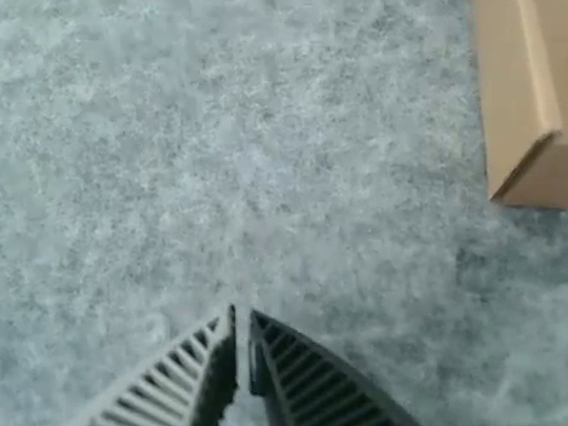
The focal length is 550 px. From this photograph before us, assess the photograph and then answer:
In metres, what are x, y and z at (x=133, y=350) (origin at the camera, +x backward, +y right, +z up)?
(-0.150, -0.041, -0.038)

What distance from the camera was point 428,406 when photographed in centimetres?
14.3

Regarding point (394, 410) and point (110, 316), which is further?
point (110, 316)

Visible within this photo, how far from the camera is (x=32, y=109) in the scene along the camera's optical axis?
0.179 meters

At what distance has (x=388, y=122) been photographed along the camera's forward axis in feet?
0.577

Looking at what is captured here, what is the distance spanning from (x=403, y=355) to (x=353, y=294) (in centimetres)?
2.2

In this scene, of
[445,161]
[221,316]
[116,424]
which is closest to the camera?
[116,424]

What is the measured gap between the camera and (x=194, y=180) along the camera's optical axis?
168mm

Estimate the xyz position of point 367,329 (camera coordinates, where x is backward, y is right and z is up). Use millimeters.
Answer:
(-150, 23, -33)

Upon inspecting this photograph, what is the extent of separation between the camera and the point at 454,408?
143 mm

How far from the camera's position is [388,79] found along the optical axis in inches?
7.12

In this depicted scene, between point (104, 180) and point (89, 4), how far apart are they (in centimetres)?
6.9

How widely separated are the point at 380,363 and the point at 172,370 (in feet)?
0.219

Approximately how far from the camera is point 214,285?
15.7 cm

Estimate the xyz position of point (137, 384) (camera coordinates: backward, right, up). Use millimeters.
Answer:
(-98, -26, -31)

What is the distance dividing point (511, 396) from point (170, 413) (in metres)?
0.097

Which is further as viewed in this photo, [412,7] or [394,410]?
[412,7]

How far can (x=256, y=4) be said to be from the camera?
0.635 feet

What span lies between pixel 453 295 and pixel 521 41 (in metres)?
0.072

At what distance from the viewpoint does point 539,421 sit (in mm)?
142

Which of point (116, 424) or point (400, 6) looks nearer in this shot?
point (116, 424)

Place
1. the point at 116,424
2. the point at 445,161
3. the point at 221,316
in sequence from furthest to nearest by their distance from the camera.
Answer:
the point at 445,161
the point at 221,316
the point at 116,424
